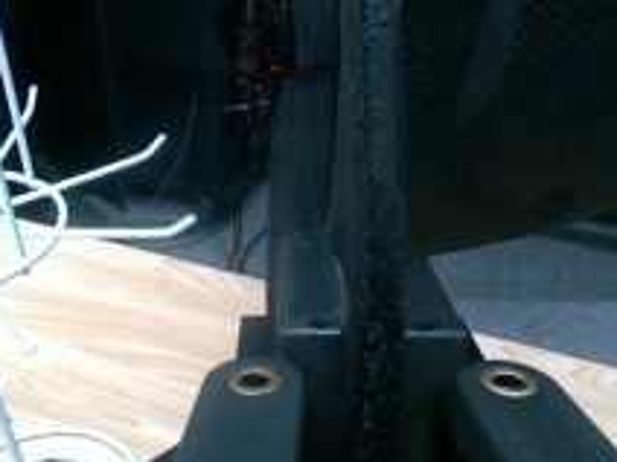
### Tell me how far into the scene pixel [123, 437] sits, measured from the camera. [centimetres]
41 cm

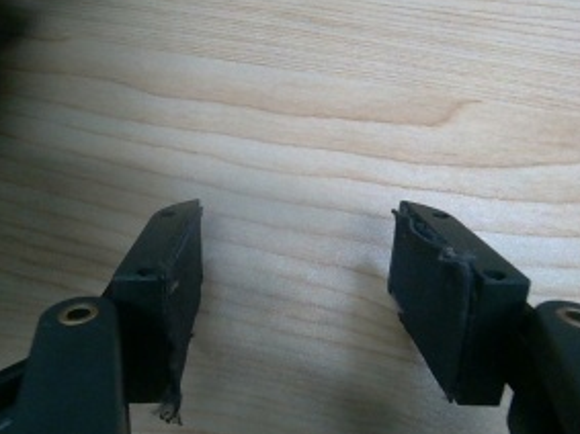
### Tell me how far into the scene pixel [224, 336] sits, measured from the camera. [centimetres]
11 cm

